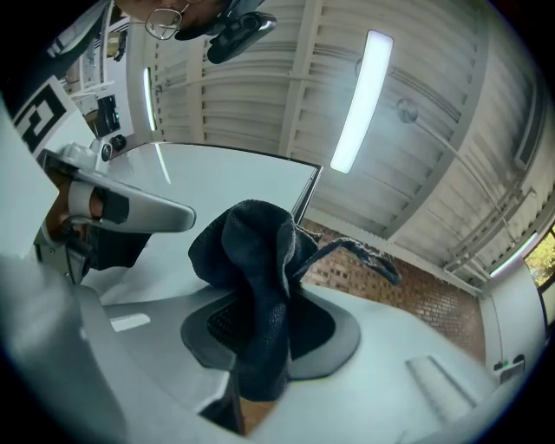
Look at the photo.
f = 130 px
How far from the camera would you say the surface at (388, 249) is?
A) 599 centimetres
B) 1262 centimetres
C) 135 centimetres
D) 284 centimetres
Answer: C)
Depth to the surface at (181, 140), please.
A) 231 centimetres
B) 138 centimetres
C) 83 centimetres
Answer: B)
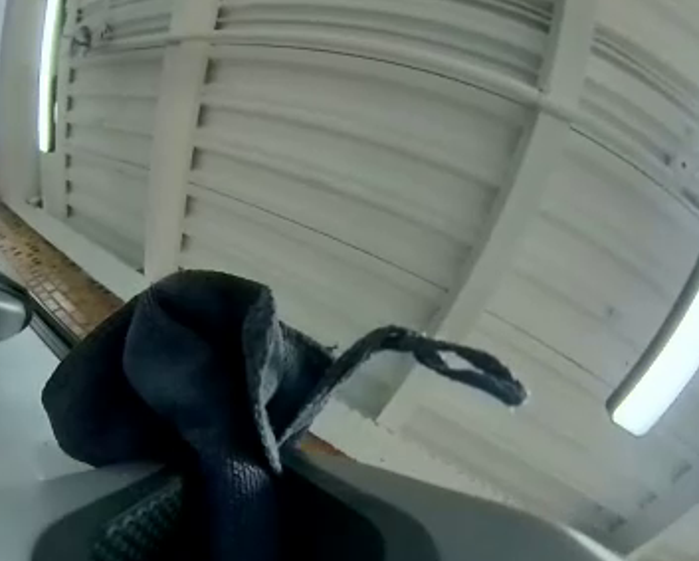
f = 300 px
How far from the camera would you say the surface at (20, 66) is?
A) 239 centimetres
B) 109 centimetres
C) 525 centimetres
Answer: B)
Depth to the surface at (74, 169), please.
A) 158 centimetres
B) 103 centimetres
Answer: A)
